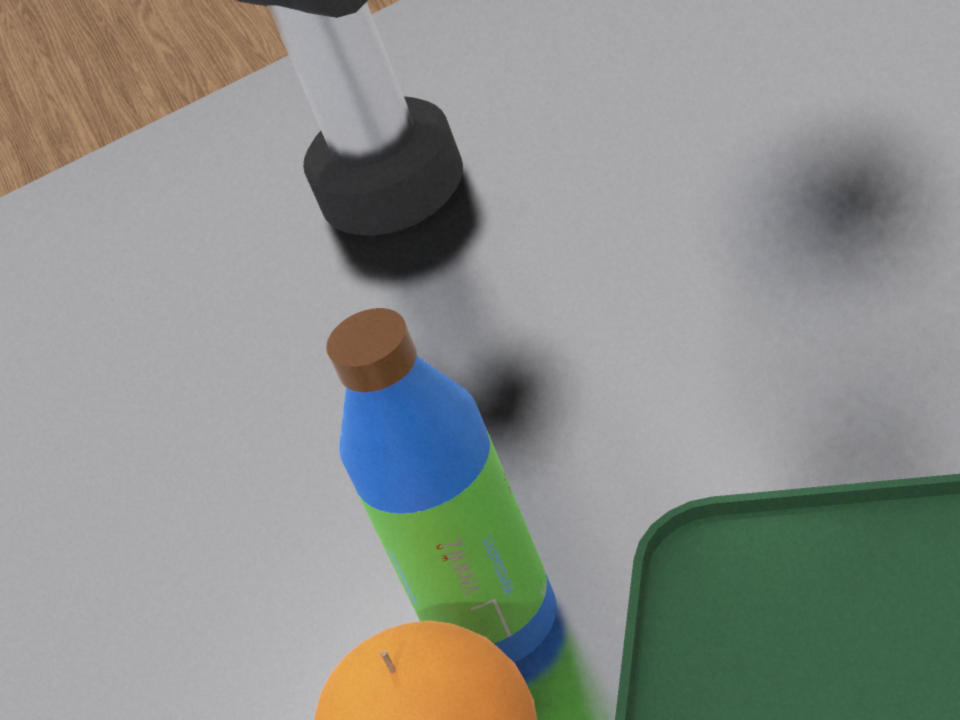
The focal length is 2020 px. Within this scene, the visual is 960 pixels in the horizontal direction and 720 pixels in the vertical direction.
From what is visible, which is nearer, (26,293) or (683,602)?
(683,602)

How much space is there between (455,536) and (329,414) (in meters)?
0.20

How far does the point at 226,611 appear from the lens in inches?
34.26

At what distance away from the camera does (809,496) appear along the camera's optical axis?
80.8cm

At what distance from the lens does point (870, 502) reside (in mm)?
804

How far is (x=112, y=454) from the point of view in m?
0.97

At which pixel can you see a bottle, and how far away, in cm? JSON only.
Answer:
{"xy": [436, 488], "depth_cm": 73.6}

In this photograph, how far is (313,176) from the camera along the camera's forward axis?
3.378ft

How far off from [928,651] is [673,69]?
417 mm

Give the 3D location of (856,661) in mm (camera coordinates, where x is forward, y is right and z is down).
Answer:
(750, 140, 112)

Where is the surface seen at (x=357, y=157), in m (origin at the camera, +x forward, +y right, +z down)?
(1.017, -0.062, -0.102)

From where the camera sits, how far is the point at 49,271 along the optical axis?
3.604 feet

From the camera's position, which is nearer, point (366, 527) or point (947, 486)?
point (947, 486)

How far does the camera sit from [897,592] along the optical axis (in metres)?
0.77

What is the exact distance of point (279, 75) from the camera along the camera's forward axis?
1.18 meters

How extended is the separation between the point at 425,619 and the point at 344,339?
0.13 metres

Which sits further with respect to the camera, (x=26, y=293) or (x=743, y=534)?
(x=26, y=293)

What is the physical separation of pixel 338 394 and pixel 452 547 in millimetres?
212
